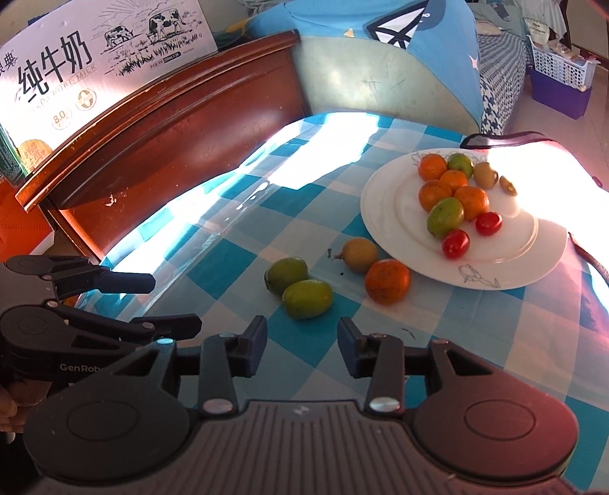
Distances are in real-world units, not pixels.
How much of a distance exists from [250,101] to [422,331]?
406 mm

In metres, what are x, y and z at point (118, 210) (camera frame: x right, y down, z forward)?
(-0.236, -0.058, 0.311)

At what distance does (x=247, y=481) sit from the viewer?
0.04 meters

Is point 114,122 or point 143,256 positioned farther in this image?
point 143,256

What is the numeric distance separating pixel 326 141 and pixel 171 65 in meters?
0.27

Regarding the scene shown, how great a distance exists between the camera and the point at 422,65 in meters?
0.30

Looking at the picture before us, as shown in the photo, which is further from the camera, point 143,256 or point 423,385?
point 143,256

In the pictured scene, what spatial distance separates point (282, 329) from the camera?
20.6 cm

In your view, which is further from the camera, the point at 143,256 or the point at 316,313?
the point at 143,256

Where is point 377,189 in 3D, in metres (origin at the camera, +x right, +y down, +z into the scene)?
(0.076, -0.066, 0.268)

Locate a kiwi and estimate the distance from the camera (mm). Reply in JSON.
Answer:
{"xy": [360, 254], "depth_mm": 208}

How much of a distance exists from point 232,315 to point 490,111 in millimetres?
495

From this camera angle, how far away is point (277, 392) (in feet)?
0.57

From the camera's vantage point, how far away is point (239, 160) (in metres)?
0.43

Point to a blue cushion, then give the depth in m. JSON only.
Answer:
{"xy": [444, 57], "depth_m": 0.270}

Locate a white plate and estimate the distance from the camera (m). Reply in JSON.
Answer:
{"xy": [385, 214], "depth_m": 0.243}

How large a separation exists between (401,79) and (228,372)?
434mm

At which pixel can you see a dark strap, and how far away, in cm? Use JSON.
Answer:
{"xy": [501, 139], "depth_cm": 27.3}

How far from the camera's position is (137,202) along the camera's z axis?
0.33 meters

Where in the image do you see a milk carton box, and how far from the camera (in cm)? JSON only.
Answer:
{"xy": [94, 65], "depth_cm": 23.6}

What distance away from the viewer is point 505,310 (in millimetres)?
159

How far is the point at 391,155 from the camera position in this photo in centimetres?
33.5

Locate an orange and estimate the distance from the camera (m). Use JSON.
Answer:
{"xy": [386, 281], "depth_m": 0.182}
